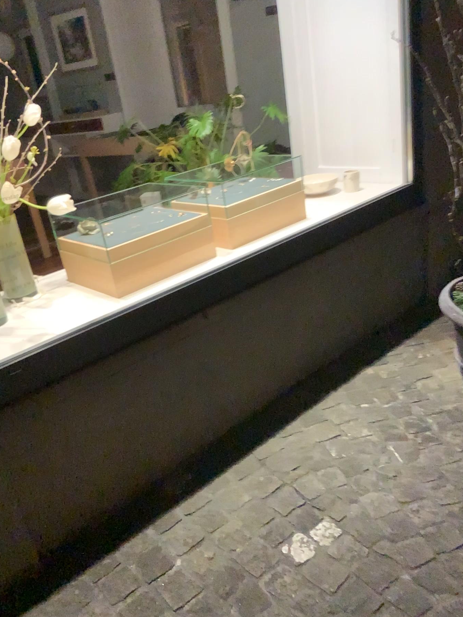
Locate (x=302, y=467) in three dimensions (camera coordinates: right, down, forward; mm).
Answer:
(252, 564, 1970)

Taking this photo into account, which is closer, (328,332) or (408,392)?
(408,392)

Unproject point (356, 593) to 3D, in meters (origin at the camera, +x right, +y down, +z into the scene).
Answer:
(0.34, 0.78, 1.52)

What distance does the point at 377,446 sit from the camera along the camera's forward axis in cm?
203

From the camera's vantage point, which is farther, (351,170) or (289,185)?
(351,170)

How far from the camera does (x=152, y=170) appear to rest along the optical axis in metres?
3.23

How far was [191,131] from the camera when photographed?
3.08 meters

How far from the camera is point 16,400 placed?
1554 mm

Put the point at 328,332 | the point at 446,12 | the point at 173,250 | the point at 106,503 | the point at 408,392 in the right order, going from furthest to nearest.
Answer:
1. the point at 446,12
2. the point at 328,332
3. the point at 408,392
4. the point at 173,250
5. the point at 106,503

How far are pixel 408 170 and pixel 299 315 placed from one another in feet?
3.30

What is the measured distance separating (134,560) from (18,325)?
0.82 m

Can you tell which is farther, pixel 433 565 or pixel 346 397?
pixel 346 397

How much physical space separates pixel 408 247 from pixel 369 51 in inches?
39.1

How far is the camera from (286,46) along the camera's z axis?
9.95ft

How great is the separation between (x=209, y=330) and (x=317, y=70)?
1.75m

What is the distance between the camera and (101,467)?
1.82 metres

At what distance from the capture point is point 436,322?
2829mm

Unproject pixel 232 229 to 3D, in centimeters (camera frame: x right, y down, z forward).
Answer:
(1, -32, 226)

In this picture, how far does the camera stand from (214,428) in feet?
7.07

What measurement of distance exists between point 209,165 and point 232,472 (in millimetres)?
1815

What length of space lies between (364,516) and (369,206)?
1431 millimetres

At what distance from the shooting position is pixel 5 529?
5.19ft

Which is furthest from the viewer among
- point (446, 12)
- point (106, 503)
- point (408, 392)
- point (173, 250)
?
point (446, 12)
